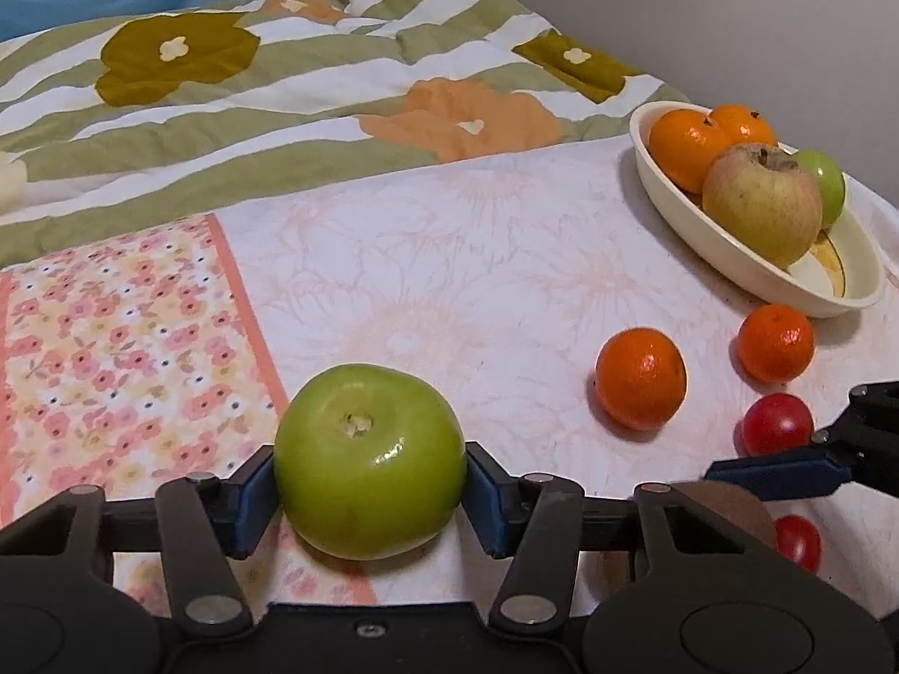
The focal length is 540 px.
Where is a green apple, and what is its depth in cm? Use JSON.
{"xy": [370, 459], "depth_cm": 12.5}
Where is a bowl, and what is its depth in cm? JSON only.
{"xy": [827, 276], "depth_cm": 25.2}
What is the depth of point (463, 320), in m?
0.214
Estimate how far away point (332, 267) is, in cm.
22.8
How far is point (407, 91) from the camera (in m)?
0.702
